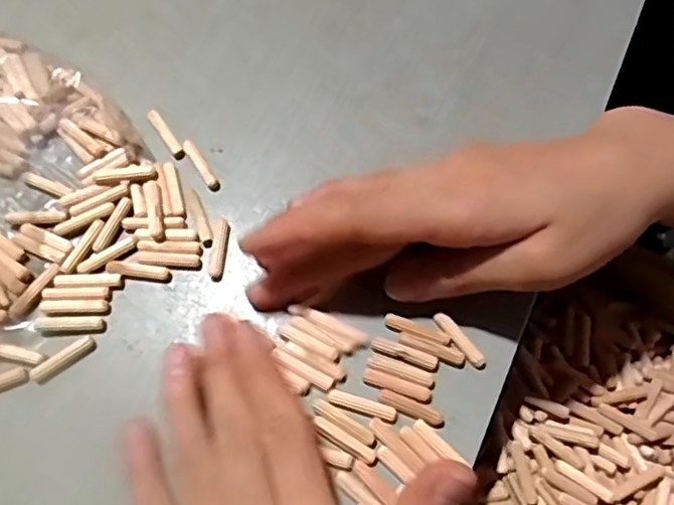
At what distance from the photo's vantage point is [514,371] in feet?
1.073

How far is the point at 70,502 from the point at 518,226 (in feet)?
0.687

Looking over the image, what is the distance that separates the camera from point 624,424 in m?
0.319

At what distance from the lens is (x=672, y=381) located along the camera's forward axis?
0.340 metres

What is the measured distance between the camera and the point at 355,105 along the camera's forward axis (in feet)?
1.068

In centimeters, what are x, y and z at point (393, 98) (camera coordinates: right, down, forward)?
(3.0, -8.0, 32.6)

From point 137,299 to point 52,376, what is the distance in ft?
0.158

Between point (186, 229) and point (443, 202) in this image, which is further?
point (186, 229)

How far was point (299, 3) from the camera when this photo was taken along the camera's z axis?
348 mm

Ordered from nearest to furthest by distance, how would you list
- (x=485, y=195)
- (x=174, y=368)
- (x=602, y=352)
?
1. (x=485, y=195)
2. (x=174, y=368)
3. (x=602, y=352)

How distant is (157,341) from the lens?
0.911 feet

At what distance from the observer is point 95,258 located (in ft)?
0.957

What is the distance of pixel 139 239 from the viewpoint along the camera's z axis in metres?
0.295

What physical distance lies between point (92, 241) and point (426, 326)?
16.0 centimetres

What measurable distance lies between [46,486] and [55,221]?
0.118 m

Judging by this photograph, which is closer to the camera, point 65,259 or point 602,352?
point 65,259

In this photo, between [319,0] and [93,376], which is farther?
[319,0]

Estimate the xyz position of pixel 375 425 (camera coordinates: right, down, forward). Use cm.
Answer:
(1.6, 7.2, 26.4)

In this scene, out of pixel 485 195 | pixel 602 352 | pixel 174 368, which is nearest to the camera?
pixel 485 195

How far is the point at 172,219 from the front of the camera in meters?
0.299

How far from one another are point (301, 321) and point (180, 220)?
0.254 feet

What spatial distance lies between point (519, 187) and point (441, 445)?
0.110 m

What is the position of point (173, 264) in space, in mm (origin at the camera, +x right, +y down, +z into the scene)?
(-76, 5, 292)
